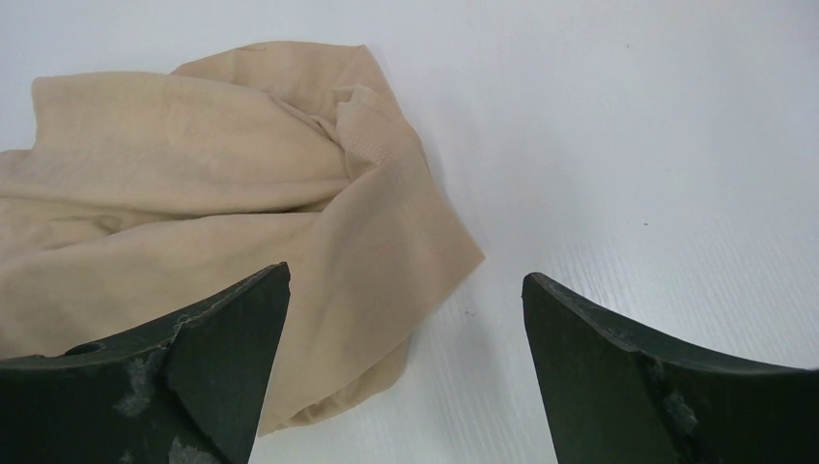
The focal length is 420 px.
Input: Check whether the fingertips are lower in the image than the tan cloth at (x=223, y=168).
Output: yep
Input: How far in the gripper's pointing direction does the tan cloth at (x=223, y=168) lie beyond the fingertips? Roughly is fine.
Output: 12 centimeters
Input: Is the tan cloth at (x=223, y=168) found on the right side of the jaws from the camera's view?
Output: nope
